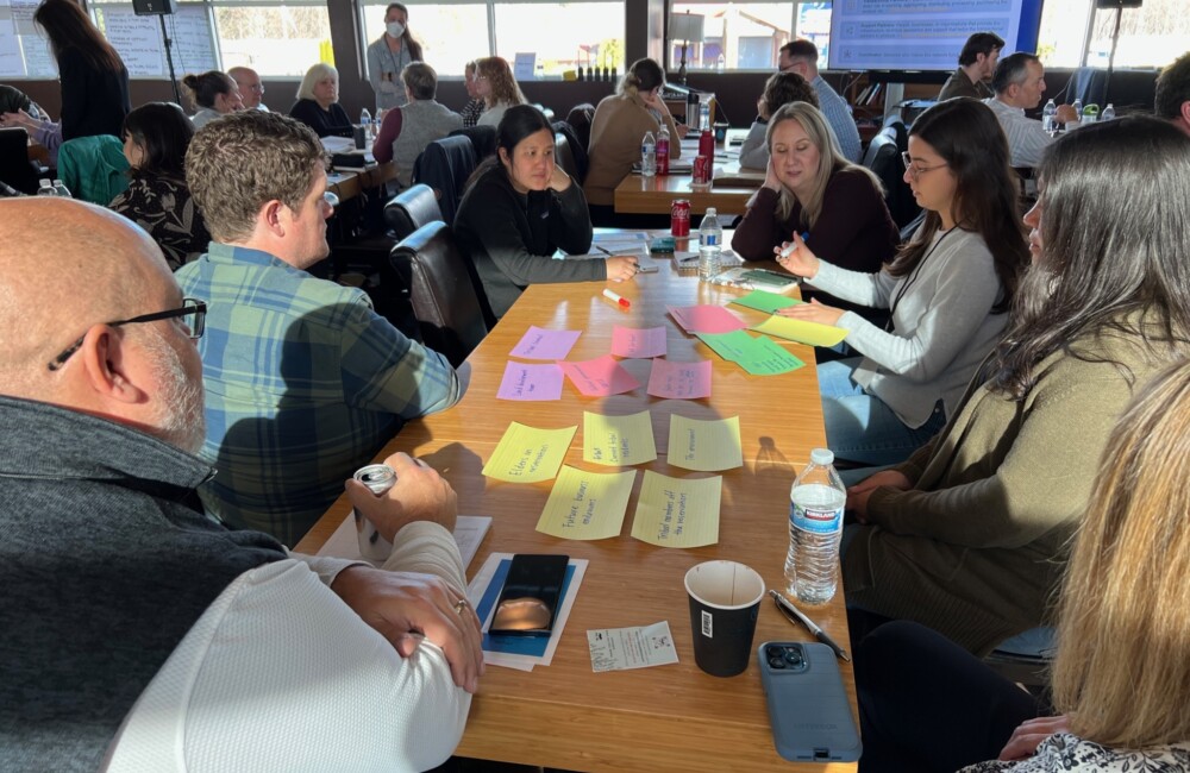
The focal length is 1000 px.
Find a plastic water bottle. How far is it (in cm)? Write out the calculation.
Pixel: (815, 530)
Endpoints: (809, 603), (821, 448)
Span in the image = √((821 - 809)² + (603 - 448)²) = 155 px
True span ≈ 17.1 cm
Depth = focal length × true span / span in the image = 1000 × 17.1 / 155 = 110.3 cm
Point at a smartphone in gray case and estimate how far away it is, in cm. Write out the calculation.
Pixel: (807, 703)
Endpoints: (781, 641), (833, 761)
Span in the image = √((833 - 781)² + (761 - 641)²) = 131 px
True span ≈ 12.5 cm
Depth = focal length × true span / span in the image = 1000 × 12.5 / 131 = 95.4 cm
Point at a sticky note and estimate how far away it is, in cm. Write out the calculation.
Pixel: (587, 504)
Endpoints: (537, 526), (636, 478)
Span in the image = √((636 - 537)² + (526 - 478)²) = 110 px
True span ≈ 14.1 cm
Depth = focal length × true span / span in the image = 1000 × 14.1 / 110 = 128.2 cm
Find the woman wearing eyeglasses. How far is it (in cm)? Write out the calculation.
Pixel: (924, 290)
Endpoints: (859, 462), (988, 108)
Span in the image = √((988 - 859)² + (462 - 108)²) = 377 px
True span ≈ 70.2 cm
Depth = focal length × true span / span in the image = 1000 × 70.2 / 377 = 186.2 cm
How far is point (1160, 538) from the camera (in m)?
0.783
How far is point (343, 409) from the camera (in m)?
1.463
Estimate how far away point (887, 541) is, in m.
1.436
